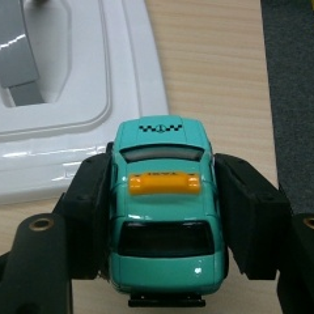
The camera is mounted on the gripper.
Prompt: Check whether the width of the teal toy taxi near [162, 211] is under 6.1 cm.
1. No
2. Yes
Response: 2.

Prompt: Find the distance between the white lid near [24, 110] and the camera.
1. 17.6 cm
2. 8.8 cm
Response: 1.

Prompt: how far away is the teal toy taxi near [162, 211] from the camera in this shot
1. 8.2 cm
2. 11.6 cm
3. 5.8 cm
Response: 1.

